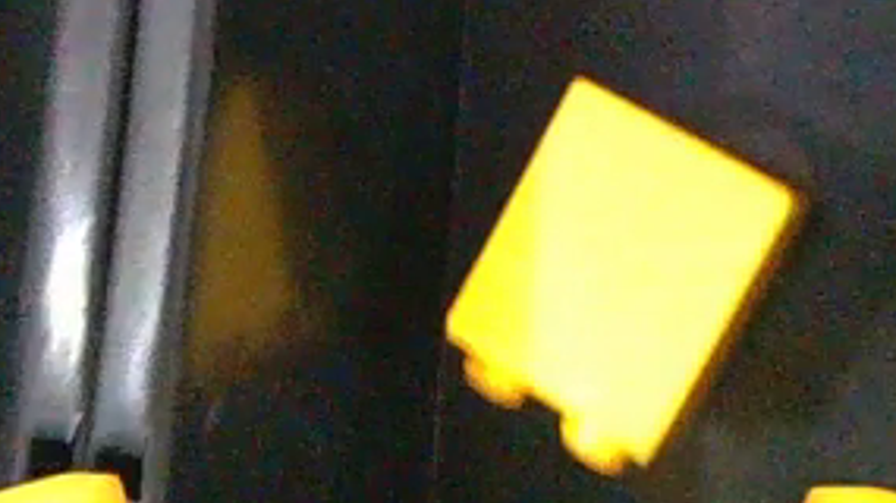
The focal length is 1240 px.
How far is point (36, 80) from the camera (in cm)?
23.8
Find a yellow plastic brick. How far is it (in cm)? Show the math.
Location: (624, 262)
Edge pixels: (548, 399), (691, 137)
Apparent size = √((691 - 548)² + (399 - 137)²) = 298 px
Physical size ≈ 3.9 cm
Distance = focal length · physical size / apparent size = 1240 · 3.9 / 298 = 16.2 cm
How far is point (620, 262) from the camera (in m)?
0.162
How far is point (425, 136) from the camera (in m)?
0.192
